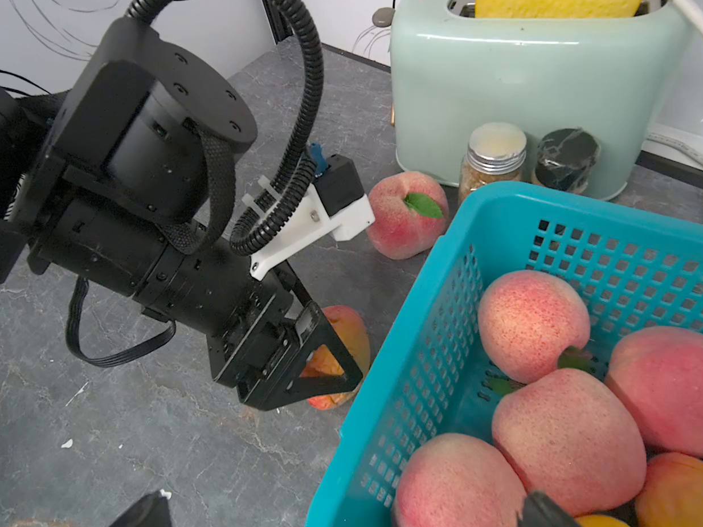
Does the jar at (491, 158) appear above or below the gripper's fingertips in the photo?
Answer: In the photo, the jar at (491, 158) is above the gripper's fingertips.
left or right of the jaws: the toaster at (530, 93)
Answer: Pretty sure it's right.
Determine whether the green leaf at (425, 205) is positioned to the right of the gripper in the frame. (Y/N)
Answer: Y
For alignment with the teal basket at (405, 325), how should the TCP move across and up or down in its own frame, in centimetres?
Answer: The gripper should go 3.6 centimetres to the right and 5.2 centimetres down.
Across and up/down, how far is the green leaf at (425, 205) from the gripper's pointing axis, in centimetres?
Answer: The alignment correction needed for the green leaf at (425, 205) in gripper coordinates is 6.8 centimetres to the right and 2.4 centimetres down.
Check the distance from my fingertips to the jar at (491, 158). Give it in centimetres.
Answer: 24.7 centimetres from the fingertips.
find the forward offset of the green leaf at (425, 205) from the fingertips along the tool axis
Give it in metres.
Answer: About 0.252 metres, forward only.
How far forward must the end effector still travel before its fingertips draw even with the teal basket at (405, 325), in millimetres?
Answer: Approximately 129 millimetres.
